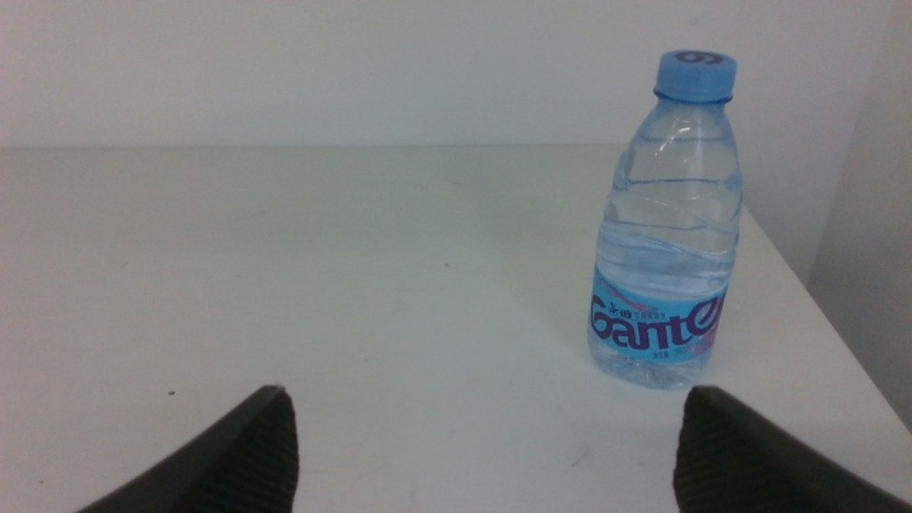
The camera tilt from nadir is 58°.
